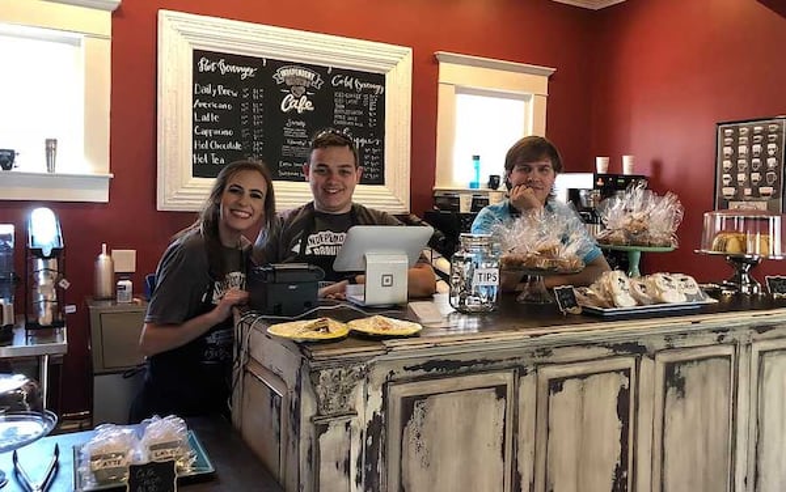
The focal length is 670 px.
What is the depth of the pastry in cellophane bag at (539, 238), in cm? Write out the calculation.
Edges: (495, 239), (593, 239)
True span ≈ 29.5 cm
Span in pixels = 593 - 495 = 98 px
Distance from the camera = focal length · true span / span in pixels = 670 · 29.5 / 98 = 201.7 cm
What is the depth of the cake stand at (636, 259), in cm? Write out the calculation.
Edges: (601, 247), (676, 248)
True span ≈ 26.4 cm
Span in pixels = √((676 - 601)² + (248 - 247)²) = 75 px
Distance from the camera = focal length · true span / span in pixels = 670 · 26.4 / 75 = 235.8 cm
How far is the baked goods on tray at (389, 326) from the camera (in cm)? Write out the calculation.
Edges: (347, 324), (422, 326)
True span ≈ 16.7 cm
Span in pixels = √((422 - 347)² + (326 - 324)²) = 75 px
Distance from the camera = focal length · true span / span in pixels = 670 · 16.7 / 75 = 149.2 cm
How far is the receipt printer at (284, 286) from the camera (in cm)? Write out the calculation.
Edges: (246, 287), (320, 287)
True span ≈ 18.2 cm
Span in pixels = 320 - 246 = 74 px
Distance from the camera = focal length · true span / span in pixels = 670 · 18.2 / 74 = 164.8 cm
